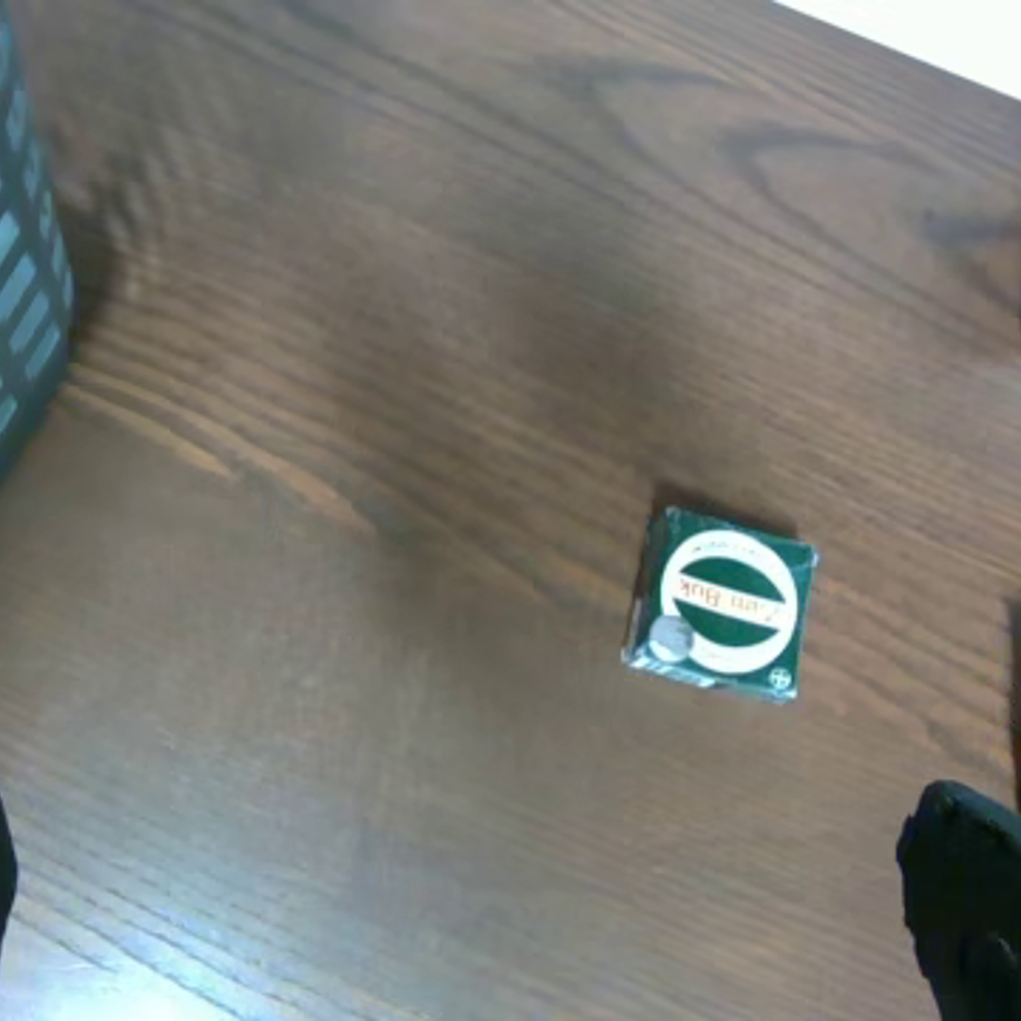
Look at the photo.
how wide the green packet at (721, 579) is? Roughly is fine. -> 6 centimetres
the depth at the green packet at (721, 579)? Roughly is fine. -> 36 centimetres
